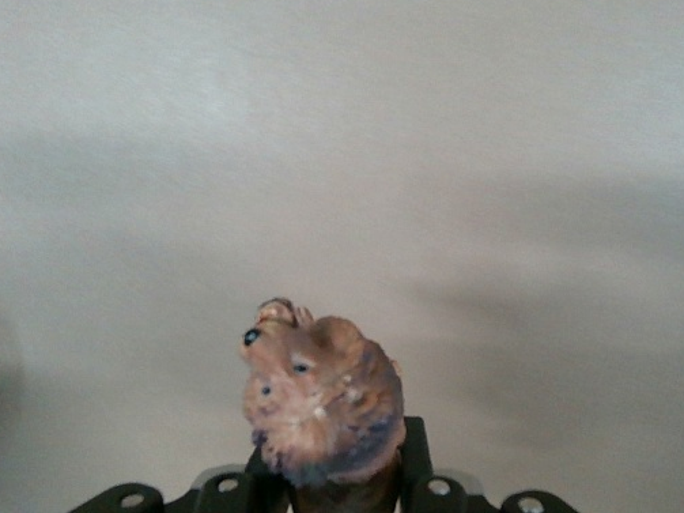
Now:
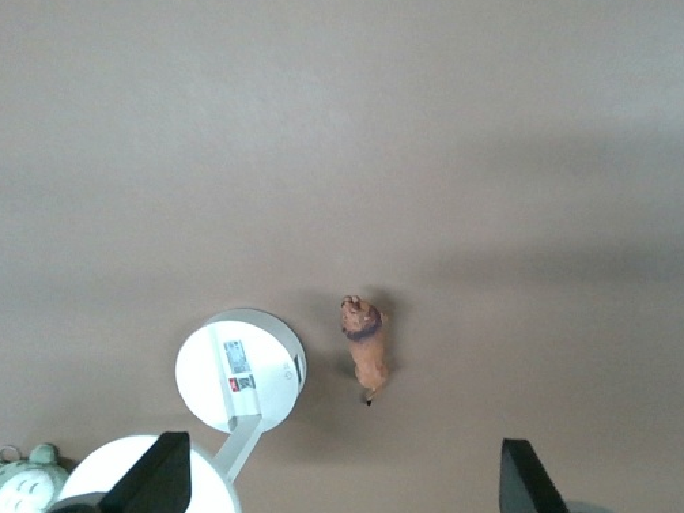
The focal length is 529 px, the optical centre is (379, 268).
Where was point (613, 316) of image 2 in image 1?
[457, 362]
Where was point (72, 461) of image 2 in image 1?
out of view
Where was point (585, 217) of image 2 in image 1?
[414, 167]
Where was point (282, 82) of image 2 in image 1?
out of view
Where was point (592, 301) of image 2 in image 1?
[419, 329]
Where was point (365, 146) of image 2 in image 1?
out of view
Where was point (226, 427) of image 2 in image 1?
out of view
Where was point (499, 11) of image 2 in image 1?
out of view
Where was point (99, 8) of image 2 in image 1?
out of view
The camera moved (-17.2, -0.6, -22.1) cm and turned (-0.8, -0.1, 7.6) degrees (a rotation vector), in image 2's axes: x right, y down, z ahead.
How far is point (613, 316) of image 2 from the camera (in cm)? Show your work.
Match in image 1: (457, 362)
Lens distortion: small
Without the rotation = (457, 362) rotated by (0.8, 0.1, -7.6) degrees = (469, 343)
Disparity in x = 469 − 613 = -144 px
Pixels from centre = 469 − 379 = 90 px
Depth = (focal length × move right − pixels from centre × move ahead) ÷ disparity = (529 × (-17.2) − 90 × (-22.1)) ÷ (-144) = (-9098.8 − (-1989)) ÷ (-144) = -7109.8 ÷ (-144) = 49.4 cm
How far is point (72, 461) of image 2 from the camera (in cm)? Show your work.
Match in image 1: out of view, so can't triangulate
Depth by eye ≈ 57.4 cm
